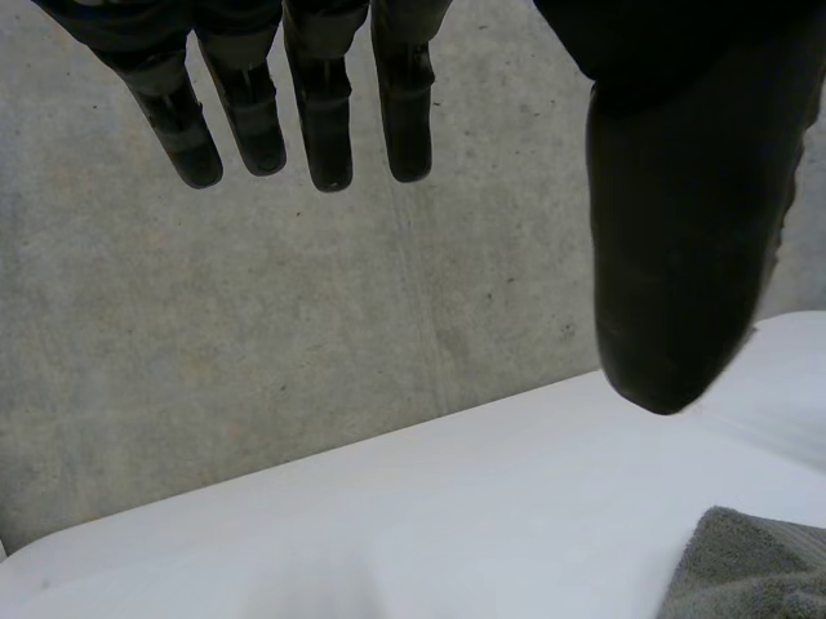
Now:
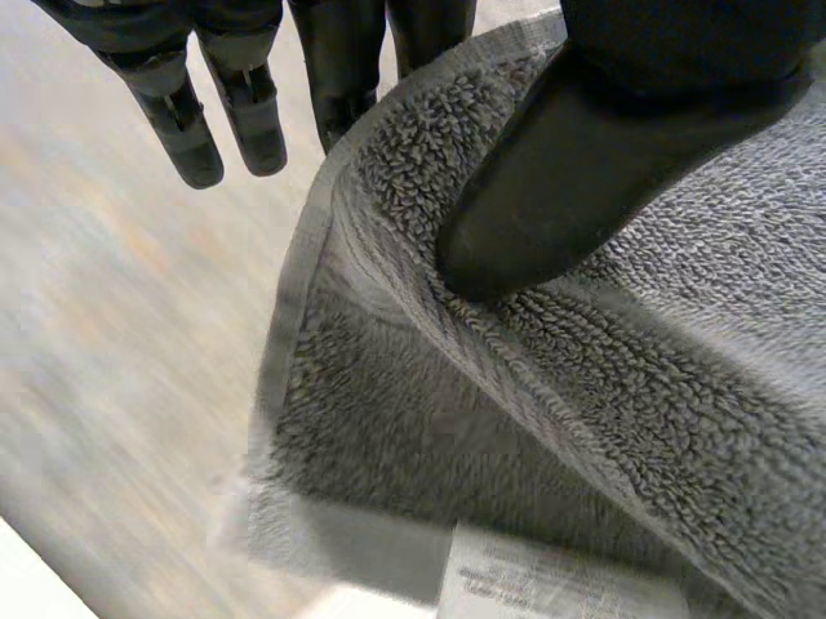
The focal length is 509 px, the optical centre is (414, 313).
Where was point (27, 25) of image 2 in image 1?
out of view
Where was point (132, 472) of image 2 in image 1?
[44, 321]
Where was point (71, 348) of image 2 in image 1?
[39, 197]
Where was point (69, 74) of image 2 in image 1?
out of view
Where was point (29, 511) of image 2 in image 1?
out of view
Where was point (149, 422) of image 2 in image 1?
[77, 286]
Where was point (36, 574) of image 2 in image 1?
out of view
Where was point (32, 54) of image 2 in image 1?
out of view
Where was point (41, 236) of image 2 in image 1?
[56, 96]
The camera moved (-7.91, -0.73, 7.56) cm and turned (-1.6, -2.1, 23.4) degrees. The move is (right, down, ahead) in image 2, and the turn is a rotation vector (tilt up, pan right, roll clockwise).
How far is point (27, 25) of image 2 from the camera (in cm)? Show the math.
In image 1: out of view, so can't triangulate
Depth by eye ≈ 50.1 cm
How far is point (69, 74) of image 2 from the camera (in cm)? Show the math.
In image 1: out of view, so can't triangulate
Depth by eye ≈ 50.9 cm
